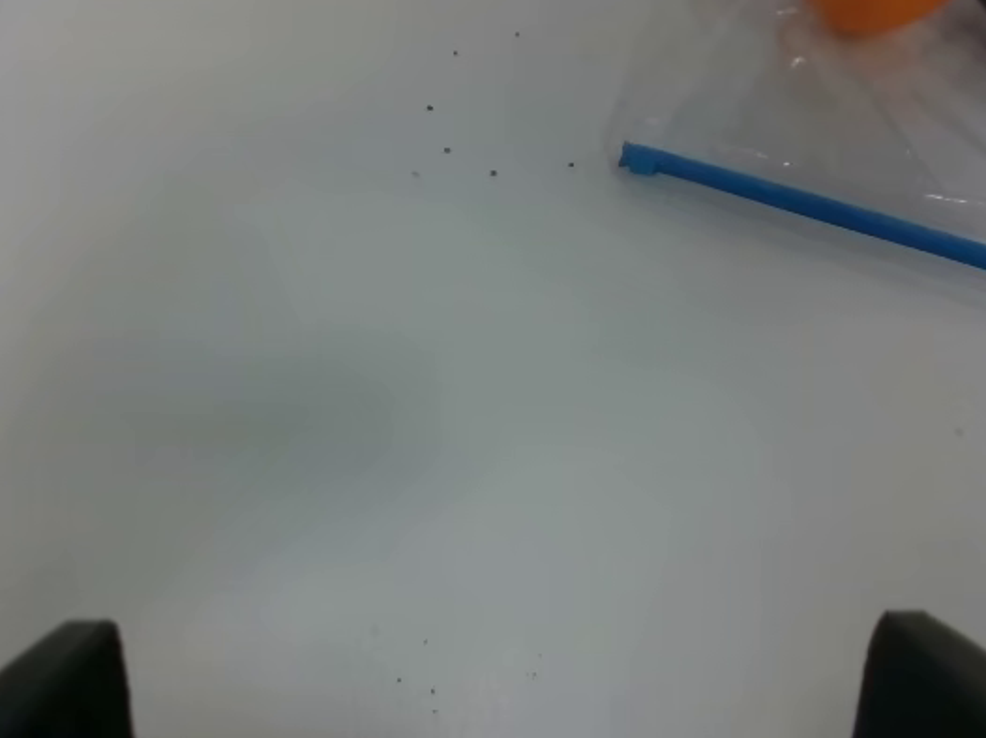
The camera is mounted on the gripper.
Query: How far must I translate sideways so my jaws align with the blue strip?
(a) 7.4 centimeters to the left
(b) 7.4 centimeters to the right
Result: (b)
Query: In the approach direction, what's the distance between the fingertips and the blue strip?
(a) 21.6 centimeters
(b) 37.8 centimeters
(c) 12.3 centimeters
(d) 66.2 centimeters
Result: (b)
